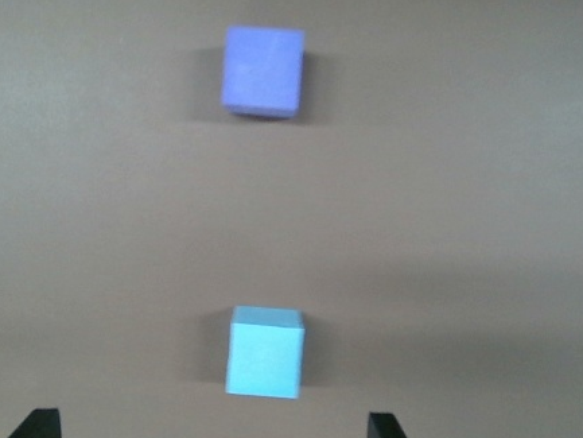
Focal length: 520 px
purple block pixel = 261,72
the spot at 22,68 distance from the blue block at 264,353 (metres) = 0.333
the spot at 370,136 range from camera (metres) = 0.476
